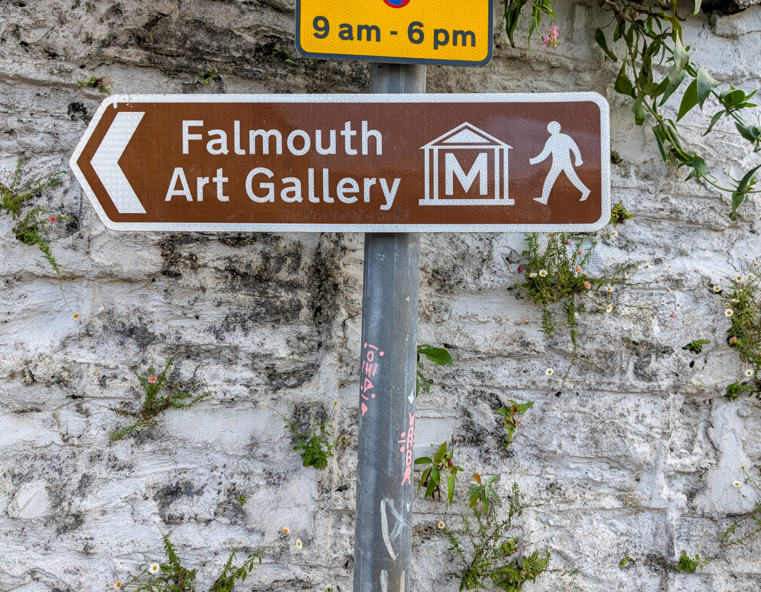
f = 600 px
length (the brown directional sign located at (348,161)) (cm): 74.0
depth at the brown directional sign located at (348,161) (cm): 82.8
